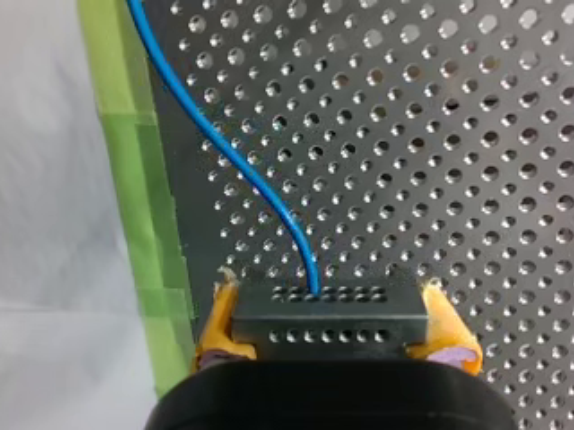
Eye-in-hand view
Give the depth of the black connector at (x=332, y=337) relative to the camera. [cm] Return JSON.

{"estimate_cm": 11.0}

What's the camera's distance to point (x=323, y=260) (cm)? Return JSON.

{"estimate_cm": 35.4}

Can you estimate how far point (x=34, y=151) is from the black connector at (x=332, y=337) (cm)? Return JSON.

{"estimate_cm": 34.3}

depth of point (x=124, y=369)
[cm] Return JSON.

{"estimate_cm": 44.4}

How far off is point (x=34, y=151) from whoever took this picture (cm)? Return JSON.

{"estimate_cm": 39.1}

